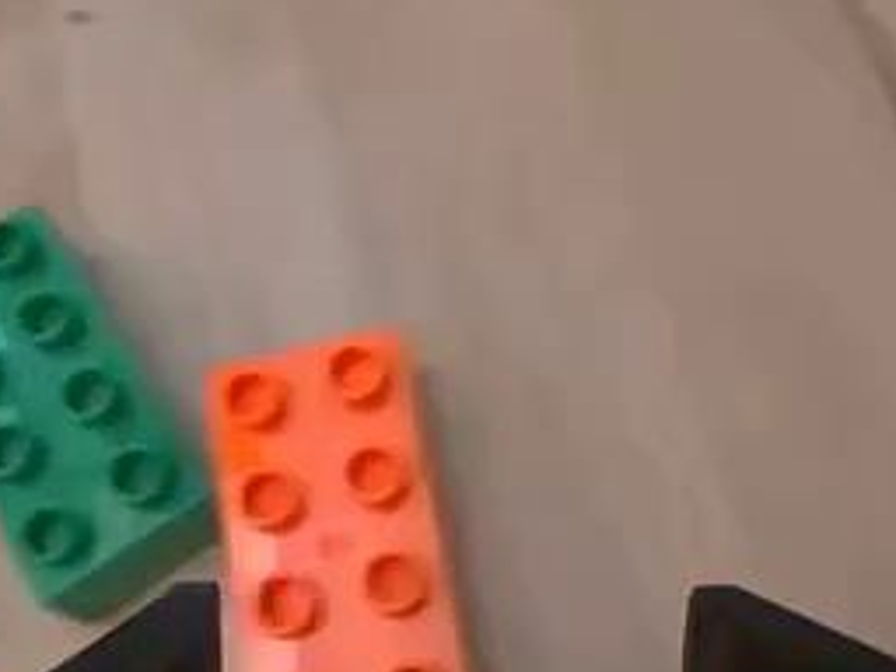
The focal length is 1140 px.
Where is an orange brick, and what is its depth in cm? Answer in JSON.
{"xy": [337, 572], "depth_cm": 16.4}
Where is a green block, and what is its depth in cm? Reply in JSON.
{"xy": [82, 463], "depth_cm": 17.7}
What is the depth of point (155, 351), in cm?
20.1
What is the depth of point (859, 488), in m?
0.17
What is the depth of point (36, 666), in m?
0.19
